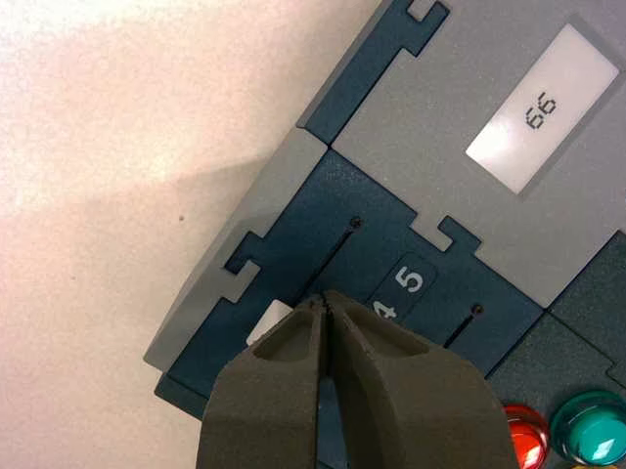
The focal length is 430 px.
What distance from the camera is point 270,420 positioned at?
7.0cm

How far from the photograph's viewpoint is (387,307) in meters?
0.151

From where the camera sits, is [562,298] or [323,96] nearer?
[323,96]

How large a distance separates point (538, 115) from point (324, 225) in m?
0.078

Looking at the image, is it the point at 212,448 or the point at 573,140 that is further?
the point at 573,140

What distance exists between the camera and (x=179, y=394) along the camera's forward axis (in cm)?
15.3

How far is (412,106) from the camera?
0.444ft

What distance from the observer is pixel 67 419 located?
25.0cm

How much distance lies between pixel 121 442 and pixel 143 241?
0.132 m

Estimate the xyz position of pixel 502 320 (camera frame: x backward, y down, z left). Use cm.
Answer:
(-15.6, 3.2, -6.9)

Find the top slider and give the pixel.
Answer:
[268, 320]

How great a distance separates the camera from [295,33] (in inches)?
8.17

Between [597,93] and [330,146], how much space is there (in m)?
0.088

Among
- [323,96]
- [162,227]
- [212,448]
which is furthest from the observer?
[162,227]

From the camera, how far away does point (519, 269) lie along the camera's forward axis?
152 mm

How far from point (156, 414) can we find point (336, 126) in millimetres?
214

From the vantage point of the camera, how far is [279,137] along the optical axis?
21.9cm

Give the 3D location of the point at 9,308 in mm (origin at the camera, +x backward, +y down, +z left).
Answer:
(-230, 42, 171)
